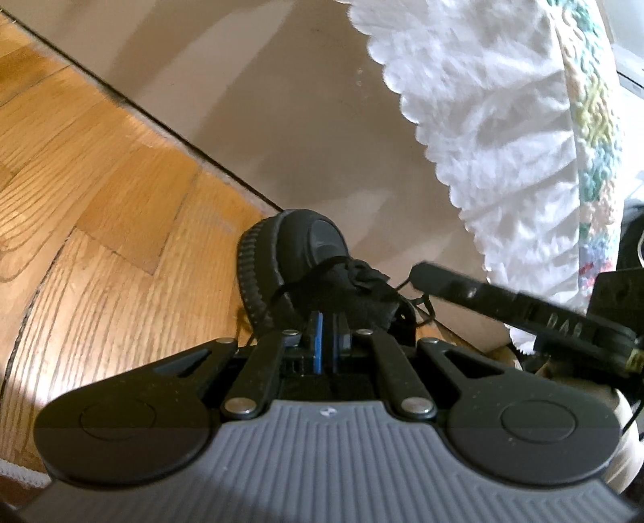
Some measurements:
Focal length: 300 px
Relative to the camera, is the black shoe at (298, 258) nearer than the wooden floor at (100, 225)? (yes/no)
no

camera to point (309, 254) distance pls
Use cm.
24.1 cm

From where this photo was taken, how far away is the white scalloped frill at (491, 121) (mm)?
287 mm

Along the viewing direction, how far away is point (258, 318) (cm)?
24.3 cm

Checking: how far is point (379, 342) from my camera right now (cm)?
10.0 cm

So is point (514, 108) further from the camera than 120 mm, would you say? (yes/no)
yes

